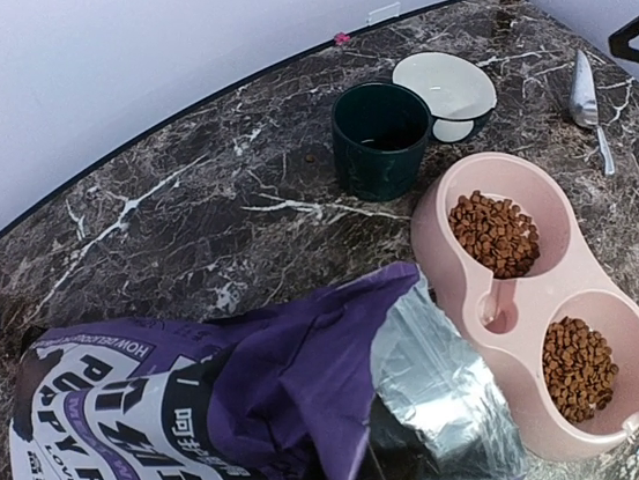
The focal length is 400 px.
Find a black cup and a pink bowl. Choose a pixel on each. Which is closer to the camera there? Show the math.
Black cup: at (380, 118), depth ≈ 38.0 cm
Pink bowl: at (506, 316), depth ≈ 28.9 cm
Comparison: 28.9 < 38.0
Answer: pink bowl
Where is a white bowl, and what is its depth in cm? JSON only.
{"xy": [457, 90], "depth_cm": 40.7}
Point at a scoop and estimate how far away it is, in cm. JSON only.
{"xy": [582, 101], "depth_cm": 40.9}
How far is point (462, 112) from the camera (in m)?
0.369
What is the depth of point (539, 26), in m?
0.549
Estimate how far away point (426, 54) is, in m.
0.405
